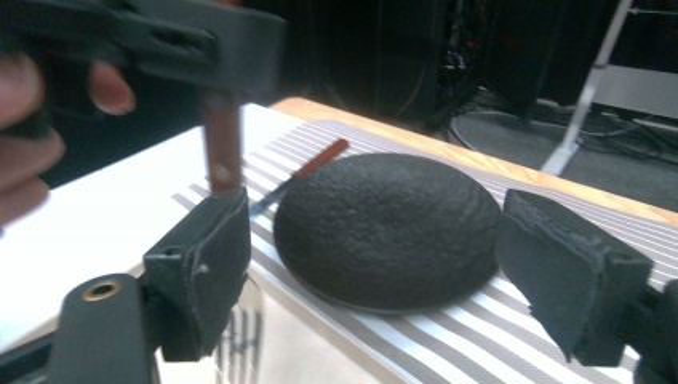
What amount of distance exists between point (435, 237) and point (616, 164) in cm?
159.1

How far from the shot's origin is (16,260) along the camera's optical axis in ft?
1.07

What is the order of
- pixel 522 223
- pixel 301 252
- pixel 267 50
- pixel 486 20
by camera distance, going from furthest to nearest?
pixel 486 20 > pixel 301 252 > pixel 267 50 > pixel 522 223

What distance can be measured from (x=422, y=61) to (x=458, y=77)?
1.246ft

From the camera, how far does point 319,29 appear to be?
4.859ft

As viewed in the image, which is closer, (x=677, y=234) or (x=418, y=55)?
(x=677, y=234)

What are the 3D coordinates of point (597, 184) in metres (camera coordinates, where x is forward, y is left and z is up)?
(1.365, -1.024, 0.027)

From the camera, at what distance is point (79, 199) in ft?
1.31

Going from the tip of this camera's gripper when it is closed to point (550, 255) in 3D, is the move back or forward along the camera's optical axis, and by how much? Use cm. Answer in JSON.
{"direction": "back", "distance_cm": 3.8}

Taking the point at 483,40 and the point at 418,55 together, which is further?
the point at 483,40

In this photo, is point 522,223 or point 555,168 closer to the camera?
point 522,223

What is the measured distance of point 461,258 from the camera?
11.28 inches

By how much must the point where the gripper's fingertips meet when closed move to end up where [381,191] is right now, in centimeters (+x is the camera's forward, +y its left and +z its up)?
(25.7, -3.7, 0.7)

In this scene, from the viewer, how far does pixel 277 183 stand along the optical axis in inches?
15.99

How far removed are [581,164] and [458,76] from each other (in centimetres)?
69.1

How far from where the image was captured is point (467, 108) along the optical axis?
1.95 metres

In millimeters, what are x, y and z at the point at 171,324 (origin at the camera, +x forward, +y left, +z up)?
(67, 32, -26)

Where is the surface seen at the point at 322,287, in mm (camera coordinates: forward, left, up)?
(264, 12, -73)

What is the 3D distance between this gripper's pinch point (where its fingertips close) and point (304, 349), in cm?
17.0

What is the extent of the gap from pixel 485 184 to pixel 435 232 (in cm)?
11.5

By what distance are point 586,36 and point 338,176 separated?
5.884 ft

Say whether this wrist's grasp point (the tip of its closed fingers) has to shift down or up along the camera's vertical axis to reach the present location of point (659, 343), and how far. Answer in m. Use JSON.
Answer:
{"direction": "down", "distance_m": 0.018}

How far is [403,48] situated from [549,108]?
3.264 ft

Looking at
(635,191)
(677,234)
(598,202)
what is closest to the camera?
(677,234)

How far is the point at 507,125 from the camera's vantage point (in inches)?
70.00

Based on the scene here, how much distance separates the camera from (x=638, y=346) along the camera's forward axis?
6.0cm

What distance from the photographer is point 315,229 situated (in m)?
0.33
